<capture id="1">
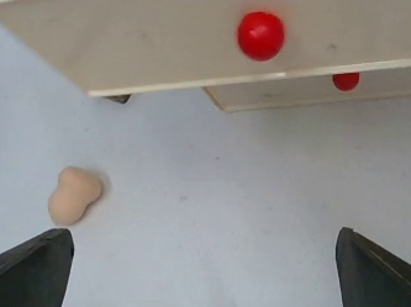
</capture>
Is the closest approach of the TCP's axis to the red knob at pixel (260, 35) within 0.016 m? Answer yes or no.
No.
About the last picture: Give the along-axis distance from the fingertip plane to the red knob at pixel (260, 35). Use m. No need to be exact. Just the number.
0.08
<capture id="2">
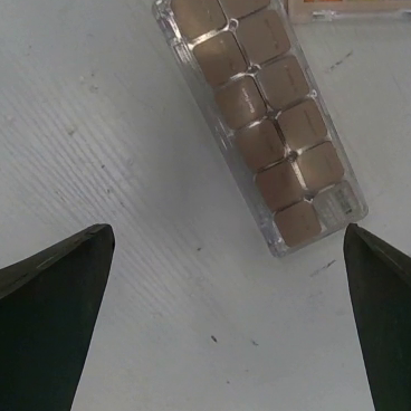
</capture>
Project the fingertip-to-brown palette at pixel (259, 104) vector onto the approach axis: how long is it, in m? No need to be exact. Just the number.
0.07
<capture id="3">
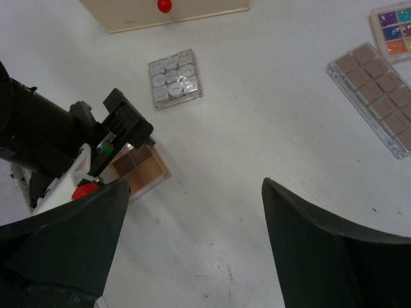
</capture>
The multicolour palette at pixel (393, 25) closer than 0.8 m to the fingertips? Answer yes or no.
Yes.
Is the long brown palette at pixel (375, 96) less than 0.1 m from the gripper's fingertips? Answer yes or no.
No.
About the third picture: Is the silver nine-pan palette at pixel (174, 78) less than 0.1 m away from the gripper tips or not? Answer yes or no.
No.
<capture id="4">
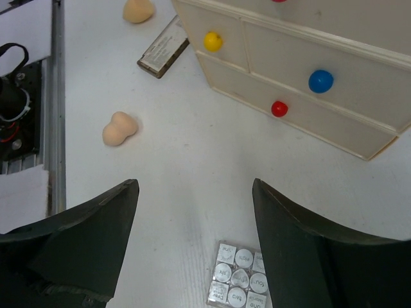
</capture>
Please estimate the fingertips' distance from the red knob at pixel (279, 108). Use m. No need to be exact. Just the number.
0.18
